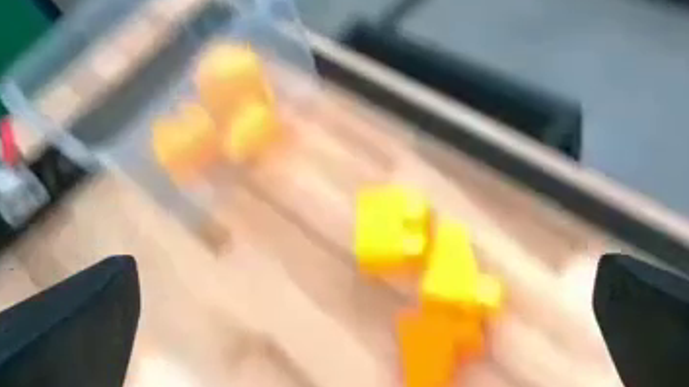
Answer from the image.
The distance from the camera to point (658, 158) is 1447 millimetres.
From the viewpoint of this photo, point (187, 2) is 769 millimetres away.
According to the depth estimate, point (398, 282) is 515 millimetres from the camera.
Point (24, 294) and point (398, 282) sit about 374 millimetres from each other.
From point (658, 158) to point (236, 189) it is 1167 millimetres.
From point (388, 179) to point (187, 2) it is 377 millimetres.
